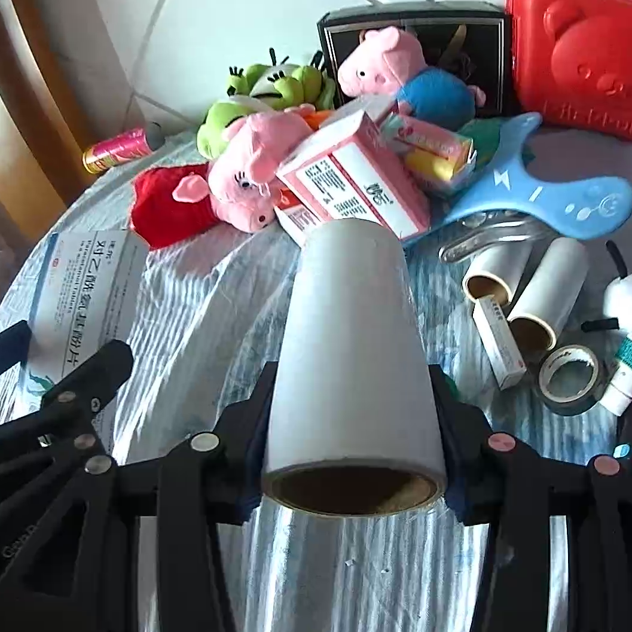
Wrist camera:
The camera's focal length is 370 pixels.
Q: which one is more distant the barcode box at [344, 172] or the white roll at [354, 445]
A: the barcode box
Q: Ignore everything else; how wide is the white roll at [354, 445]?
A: 4.2 cm
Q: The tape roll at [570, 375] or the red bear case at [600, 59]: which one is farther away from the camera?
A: the red bear case
